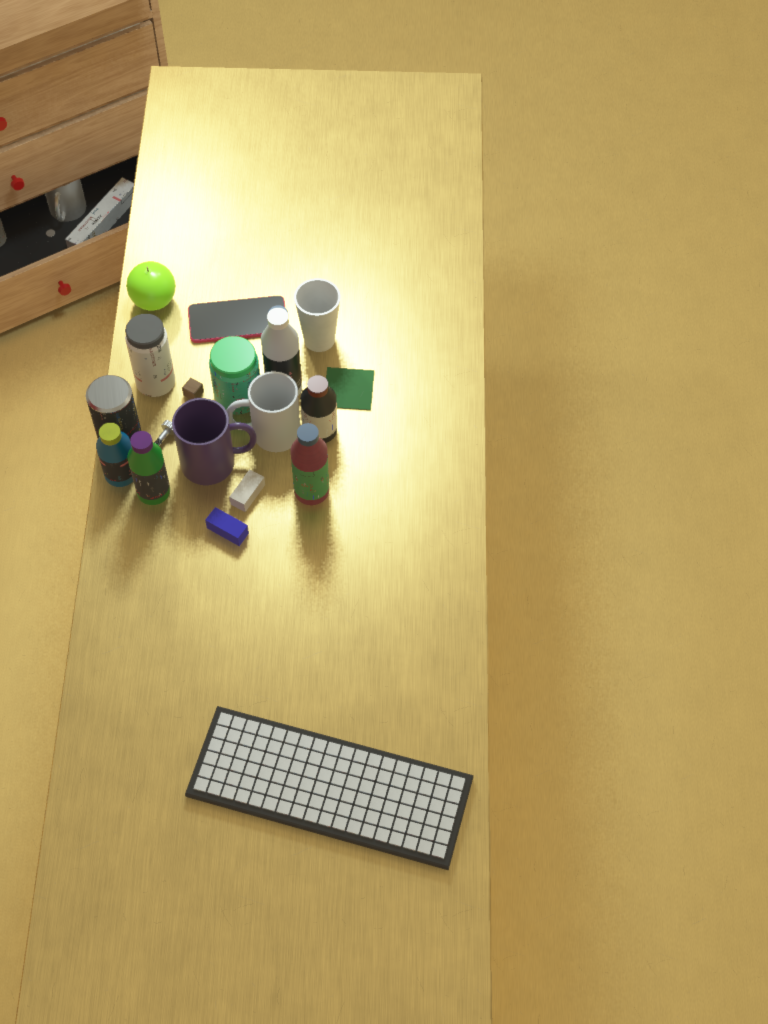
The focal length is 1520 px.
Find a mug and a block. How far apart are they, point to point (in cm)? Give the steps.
Mug: at (204, 428), depth ≈ 224.7 cm
Block: at (227, 526), depth ≈ 217.5 cm
Gap across the image ≈ 15.0 cm
Depth gap = 224.7 - 217.5 = 7.2 cm
Distance = sqrt(gap across the image^2 + depth gap^2) = sqrt(15.0^2 + 7.2^2) = 16.6 cm
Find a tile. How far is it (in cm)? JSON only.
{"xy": [351, 387], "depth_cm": 232.4}
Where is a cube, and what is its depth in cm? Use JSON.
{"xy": [192, 389], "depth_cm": 229.6}
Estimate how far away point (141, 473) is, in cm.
214.4
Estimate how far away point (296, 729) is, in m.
2.03
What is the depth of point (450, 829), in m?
1.96
